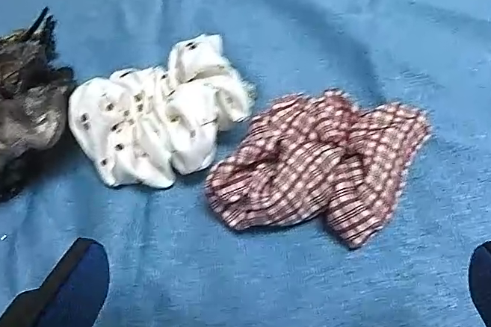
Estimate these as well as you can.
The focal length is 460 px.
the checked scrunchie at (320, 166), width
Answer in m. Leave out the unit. 0.073
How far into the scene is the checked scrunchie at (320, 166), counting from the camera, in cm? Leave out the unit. 18.8
